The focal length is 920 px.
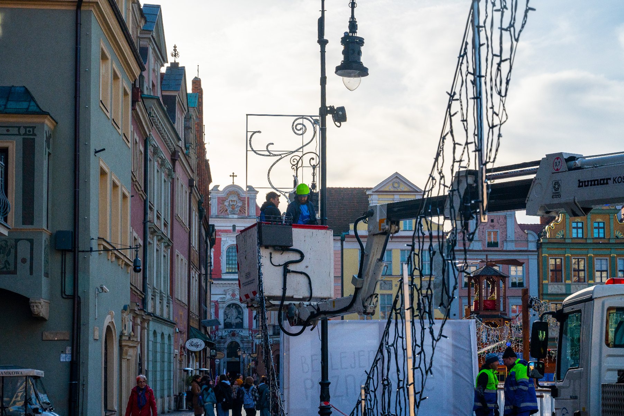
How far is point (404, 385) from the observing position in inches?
349

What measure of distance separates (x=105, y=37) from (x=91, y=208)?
13.5 ft

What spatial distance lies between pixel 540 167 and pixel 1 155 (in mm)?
11802

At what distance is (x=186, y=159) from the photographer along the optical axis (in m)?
40.7

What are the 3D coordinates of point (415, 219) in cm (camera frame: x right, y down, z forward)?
(90, 10, 795)

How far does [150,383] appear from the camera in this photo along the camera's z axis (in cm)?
2983

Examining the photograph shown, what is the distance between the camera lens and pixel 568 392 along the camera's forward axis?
36.9 feet

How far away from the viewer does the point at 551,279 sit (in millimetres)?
58906

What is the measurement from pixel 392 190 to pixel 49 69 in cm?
4268

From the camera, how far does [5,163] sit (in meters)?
17.6

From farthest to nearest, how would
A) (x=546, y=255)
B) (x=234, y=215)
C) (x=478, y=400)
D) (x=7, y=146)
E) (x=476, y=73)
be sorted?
1. (x=234, y=215)
2. (x=546, y=255)
3. (x=7, y=146)
4. (x=478, y=400)
5. (x=476, y=73)

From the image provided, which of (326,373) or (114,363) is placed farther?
(114,363)

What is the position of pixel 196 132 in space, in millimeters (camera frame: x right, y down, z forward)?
(-6077, -3957, 48250)

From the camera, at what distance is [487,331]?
121 ft

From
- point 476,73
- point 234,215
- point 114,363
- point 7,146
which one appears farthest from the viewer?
point 234,215

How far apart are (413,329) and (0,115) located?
1196cm

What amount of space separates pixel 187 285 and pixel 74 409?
24795 mm

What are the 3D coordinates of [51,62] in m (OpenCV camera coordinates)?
(-5.28, -2.94, 18.61)

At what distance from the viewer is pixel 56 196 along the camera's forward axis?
1831 centimetres

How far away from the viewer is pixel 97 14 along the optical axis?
760 inches

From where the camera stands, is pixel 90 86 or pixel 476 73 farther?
pixel 90 86

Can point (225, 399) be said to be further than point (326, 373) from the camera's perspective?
Yes

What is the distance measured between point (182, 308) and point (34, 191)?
23225 mm
